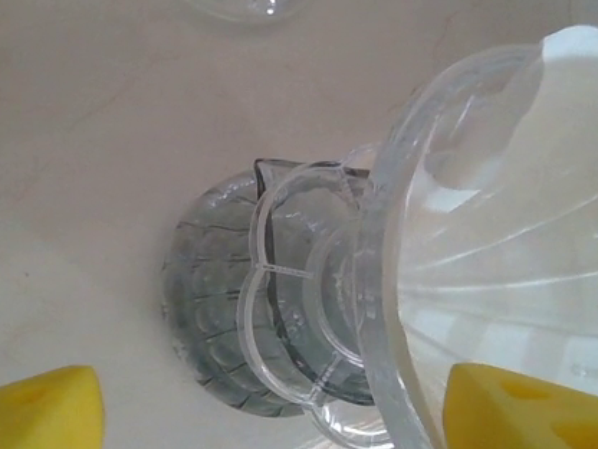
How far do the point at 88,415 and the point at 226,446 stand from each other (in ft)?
0.605

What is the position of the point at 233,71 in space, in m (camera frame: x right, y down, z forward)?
(-0.034, -0.078, 0.283)

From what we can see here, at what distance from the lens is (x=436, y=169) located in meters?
0.137

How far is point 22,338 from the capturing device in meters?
0.228

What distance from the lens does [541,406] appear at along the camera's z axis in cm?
7.8

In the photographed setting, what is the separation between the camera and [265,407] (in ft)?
0.814

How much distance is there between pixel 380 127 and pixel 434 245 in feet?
0.572

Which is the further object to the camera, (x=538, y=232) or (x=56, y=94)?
(x=56, y=94)

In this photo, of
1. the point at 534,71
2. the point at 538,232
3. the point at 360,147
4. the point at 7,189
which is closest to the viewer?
the point at 534,71

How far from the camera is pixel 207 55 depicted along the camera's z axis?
0.278 m

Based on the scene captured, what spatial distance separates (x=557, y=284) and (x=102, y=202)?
0.602 feet

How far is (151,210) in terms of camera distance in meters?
0.257

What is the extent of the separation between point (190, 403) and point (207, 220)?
0.272 feet

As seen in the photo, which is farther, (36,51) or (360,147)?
(360,147)

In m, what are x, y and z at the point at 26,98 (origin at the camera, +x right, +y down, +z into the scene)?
(-0.121, -0.055, 0.239)

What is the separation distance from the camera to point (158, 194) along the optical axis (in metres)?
0.259

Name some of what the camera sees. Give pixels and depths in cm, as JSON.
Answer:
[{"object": "grey ribbed disc", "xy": [213, 314], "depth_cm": 22.1}]

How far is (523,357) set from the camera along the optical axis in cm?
15.4
